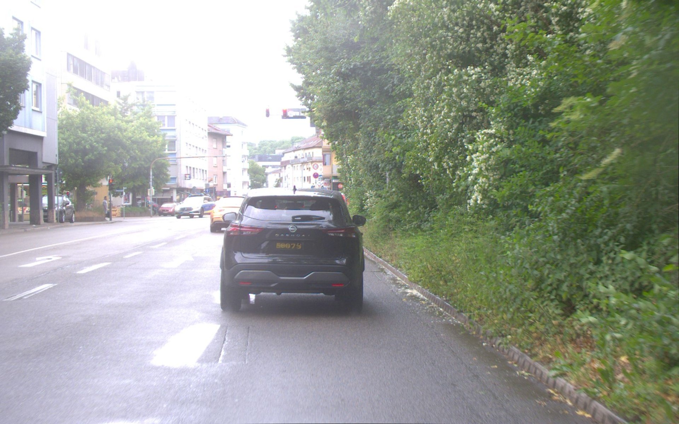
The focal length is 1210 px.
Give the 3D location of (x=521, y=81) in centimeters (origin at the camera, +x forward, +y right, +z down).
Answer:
(1479, 225, -153)

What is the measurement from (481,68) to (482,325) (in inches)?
172

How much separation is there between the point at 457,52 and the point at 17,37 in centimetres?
4236

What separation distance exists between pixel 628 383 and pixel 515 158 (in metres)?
4.67

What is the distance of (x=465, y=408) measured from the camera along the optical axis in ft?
28.7

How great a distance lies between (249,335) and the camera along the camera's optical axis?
13.6 metres

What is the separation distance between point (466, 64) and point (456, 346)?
15.5ft

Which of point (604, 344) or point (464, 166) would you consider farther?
point (464, 166)

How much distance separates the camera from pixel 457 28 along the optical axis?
1629cm

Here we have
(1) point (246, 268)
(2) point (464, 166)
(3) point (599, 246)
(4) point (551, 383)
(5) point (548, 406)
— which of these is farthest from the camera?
(2) point (464, 166)

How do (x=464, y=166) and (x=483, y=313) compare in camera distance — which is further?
(x=464, y=166)

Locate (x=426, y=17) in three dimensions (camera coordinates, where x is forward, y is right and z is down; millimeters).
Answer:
(14579, 1074, -2281)

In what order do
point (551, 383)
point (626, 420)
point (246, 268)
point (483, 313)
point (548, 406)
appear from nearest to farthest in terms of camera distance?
1. point (626, 420)
2. point (548, 406)
3. point (551, 383)
4. point (483, 313)
5. point (246, 268)

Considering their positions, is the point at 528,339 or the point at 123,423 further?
the point at 528,339

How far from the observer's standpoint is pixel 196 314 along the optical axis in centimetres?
1527

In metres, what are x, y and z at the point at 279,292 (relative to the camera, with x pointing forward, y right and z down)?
(14.37, -0.68, 1.00)

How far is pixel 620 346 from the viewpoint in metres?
8.99

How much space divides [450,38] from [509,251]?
10.0ft

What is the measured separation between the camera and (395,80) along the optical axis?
25331 millimetres

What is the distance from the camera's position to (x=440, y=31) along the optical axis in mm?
16510

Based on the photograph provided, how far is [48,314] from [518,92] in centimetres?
633

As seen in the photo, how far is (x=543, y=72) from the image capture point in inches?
547

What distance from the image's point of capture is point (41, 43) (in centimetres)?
6140
